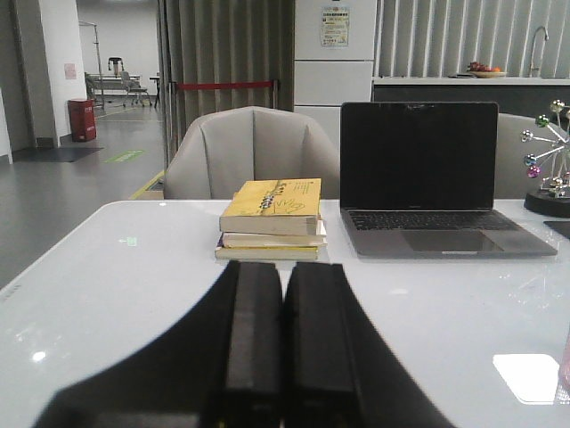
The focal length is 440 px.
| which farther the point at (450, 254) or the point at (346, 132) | The point at (346, 132) |
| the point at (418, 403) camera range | 6.9 cm |
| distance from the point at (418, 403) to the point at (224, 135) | 115.3 cm |
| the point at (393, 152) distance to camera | 83.8 cm |
